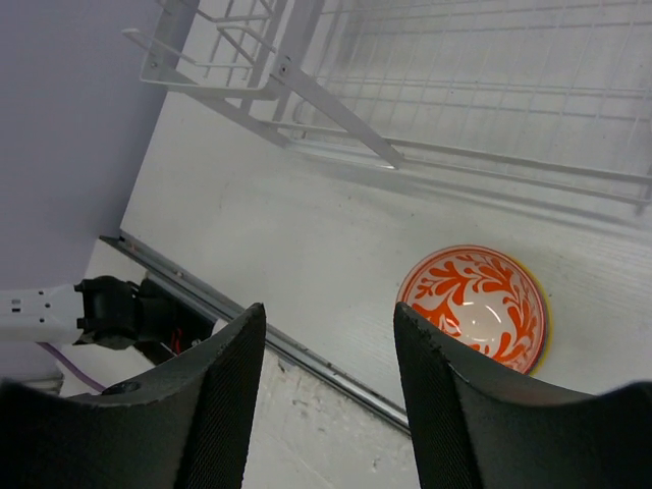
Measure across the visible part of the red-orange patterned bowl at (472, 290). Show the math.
Physical span ≈ 10.5 cm
Edges: (420, 263), (546, 333)
Span in pixels = sqrt((546 - 420)^2 + (333 - 263)^2) = 144 px
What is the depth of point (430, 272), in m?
0.336
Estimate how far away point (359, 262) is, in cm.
46.0
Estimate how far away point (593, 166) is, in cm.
34.7
